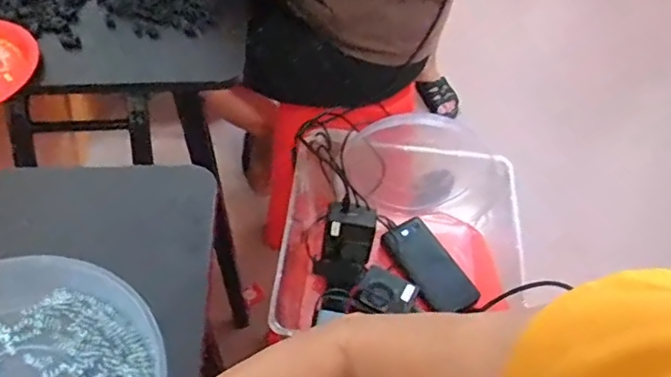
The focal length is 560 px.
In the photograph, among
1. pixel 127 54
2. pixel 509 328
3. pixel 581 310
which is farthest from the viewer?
pixel 127 54

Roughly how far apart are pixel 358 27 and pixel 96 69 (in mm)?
421

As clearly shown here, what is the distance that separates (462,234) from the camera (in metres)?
0.896

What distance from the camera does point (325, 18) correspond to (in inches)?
35.46

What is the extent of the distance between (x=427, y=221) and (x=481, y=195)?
101mm

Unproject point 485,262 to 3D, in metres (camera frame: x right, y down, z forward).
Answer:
(0.238, 0.118, 0.887)

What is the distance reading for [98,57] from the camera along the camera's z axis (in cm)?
68.0

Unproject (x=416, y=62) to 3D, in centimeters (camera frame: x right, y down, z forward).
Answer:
(14.3, -22.3, 99.2)

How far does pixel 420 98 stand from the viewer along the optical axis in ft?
5.678

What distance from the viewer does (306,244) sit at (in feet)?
2.792

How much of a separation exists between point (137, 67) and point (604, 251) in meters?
1.322

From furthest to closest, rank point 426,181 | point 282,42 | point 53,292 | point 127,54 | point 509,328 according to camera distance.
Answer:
point 282,42 > point 426,181 > point 127,54 > point 53,292 > point 509,328

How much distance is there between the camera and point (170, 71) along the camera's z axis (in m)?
0.674

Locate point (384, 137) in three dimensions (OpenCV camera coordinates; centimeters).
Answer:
(7.4, -7.8, 85.0)

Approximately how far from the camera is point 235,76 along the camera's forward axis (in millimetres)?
681

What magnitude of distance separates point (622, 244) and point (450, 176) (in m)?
0.970

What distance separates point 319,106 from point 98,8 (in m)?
0.420

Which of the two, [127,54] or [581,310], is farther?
[127,54]

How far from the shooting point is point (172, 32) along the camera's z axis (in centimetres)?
70.6

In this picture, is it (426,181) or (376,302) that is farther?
(426,181)

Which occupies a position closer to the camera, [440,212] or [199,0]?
[199,0]

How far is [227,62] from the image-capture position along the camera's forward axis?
687 millimetres

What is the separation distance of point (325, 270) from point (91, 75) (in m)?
0.399
